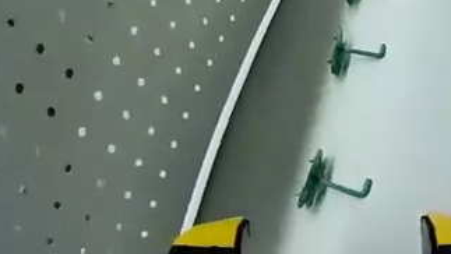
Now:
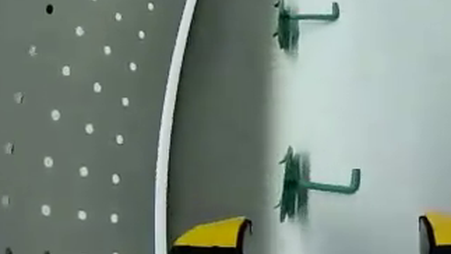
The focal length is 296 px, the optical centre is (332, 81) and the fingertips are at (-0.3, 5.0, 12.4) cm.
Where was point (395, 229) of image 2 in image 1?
[398, 234]
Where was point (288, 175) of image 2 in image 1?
[313, 171]
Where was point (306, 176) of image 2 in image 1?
[328, 176]
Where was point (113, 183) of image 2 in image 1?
[160, 176]
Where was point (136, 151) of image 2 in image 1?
[184, 154]
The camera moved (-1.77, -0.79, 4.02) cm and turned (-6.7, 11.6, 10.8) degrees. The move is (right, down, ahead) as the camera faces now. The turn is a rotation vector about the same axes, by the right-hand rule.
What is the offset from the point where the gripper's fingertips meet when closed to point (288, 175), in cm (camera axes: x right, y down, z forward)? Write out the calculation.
Same point in image 1: (313, 171)
Lens distortion: small
With the camera's turn undone = (313, 171) rotated by (6.7, -11.6, -10.8) degrees = (267, 144)
Parallax in y = 144 − 175 = -31 px
Pixels from centre = 144 − 81 = 63 px
Depth = (focal length × move down − pixels from centre × move ahead) ÷ parallax = (296 × (-0.79) − 63 × 4.02) ÷ (-31) = (-233.84 − 253.26) ÷ (-31) = -487.1 ÷ (-31) = 15.7 cm
Right of the camera ≈ -2.5 cm
Down from the camera ≈ 5.2 cm
Offset = (right, down, depth) − fingertips = (-2.5, 5.2, 15.7) − (-0.3, 5.0, 12.4) = (-2.2, 0.2, 3.3) cm
Would the fingertips close on that exact spot? no
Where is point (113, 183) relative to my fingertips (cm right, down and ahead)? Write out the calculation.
Same point in image 1: (160, 176)
Lens distortion: too large to triangulate
Estimated depth ≈ 13.8 cm
Right of the camera ≈ -13.6 cm
Down from the camera ≈ 6.3 cm
Offset = (right, down, depth) − fingertips = (-13.6, 6.3, 13.8) − (-0.3, 5.0, 12.4) = (-13.3, 1.3, 1.4) cm
Would the fingertips close on that exact spot? no
